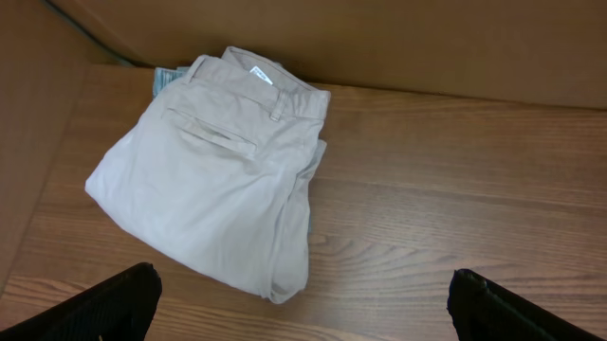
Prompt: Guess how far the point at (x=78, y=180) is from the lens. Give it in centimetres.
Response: around 50.3 centimetres

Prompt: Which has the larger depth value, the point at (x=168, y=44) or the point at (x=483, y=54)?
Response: the point at (x=168, y=44)

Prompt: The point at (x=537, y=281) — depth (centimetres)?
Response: around 42.1 centimetres

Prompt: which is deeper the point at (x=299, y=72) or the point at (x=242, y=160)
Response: the point at (x=299, y=72)

